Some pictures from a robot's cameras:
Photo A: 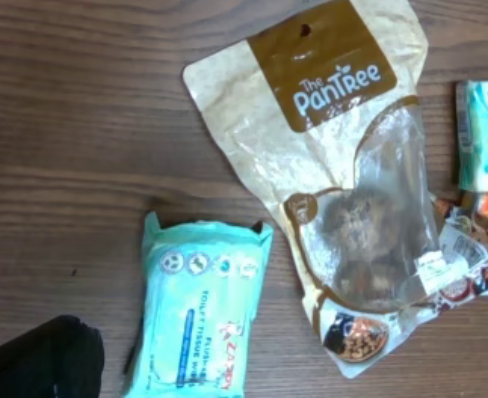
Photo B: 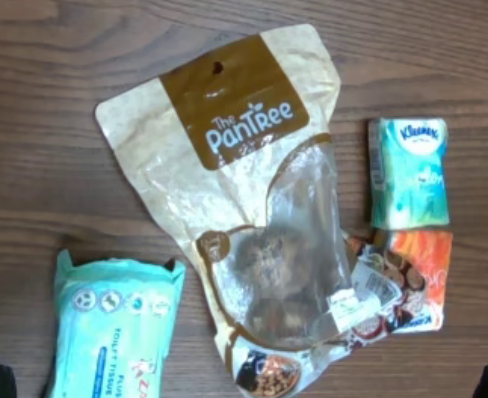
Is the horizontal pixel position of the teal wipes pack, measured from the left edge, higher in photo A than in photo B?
Yes
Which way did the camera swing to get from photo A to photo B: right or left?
Right
